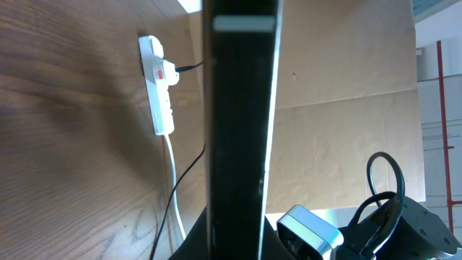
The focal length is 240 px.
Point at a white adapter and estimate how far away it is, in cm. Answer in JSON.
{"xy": [161, 74], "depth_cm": 48.3}
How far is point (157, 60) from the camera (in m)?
0.497
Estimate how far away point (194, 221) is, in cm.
68.8
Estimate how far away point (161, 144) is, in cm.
53.6
